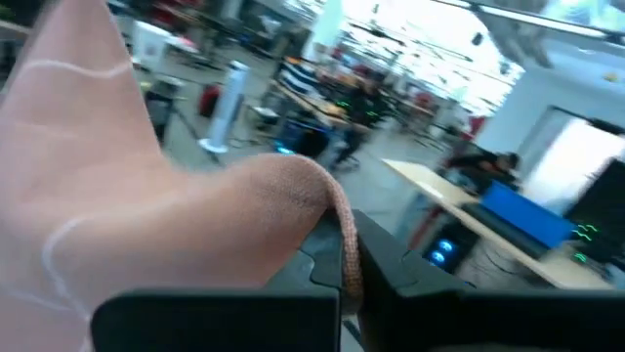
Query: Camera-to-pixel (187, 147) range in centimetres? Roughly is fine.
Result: 325 cm.
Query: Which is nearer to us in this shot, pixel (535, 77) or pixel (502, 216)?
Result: Closer: pixel (502, 216)
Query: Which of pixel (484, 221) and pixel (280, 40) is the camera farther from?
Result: Pixel (280, 40).
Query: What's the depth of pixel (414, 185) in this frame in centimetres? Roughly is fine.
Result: Maybe 253 cm.
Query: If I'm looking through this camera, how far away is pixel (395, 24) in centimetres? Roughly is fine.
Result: Somewhere near 512 cm.
